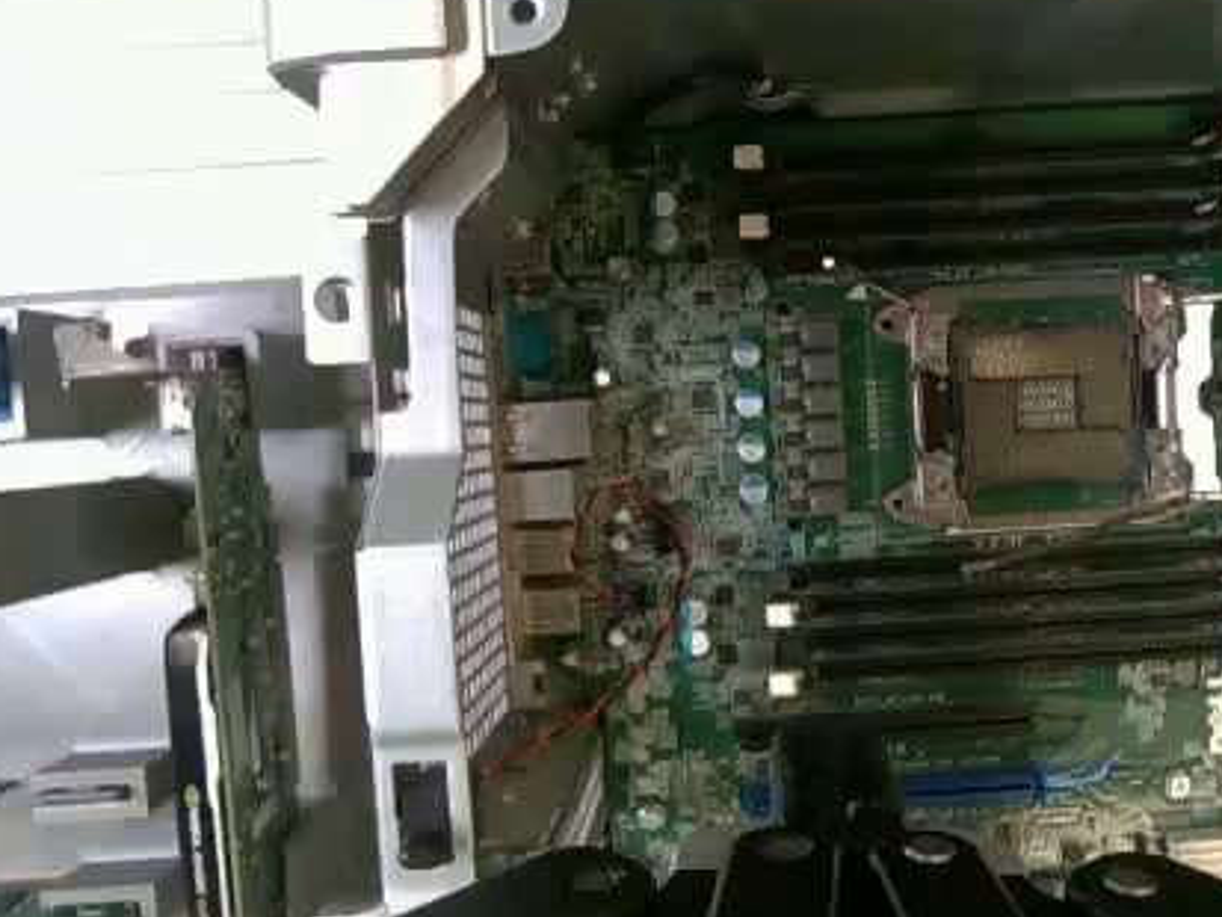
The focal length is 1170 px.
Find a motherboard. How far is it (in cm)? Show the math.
Pixel: (1019, 421)
Edge pixels: (987, 115), (1012, 854)
Span in pixels = √((1012 − 987)² + (854 − 115)²) = 739 px
Real span ≈ 23.0 cm
Distance from the camera = focal length × real span ÷ span in pixels = 1170 × 23.0 ÷ 739 = 36.4 cm
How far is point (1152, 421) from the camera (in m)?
0.36
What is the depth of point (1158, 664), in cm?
36.4
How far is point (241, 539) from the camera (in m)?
0.32
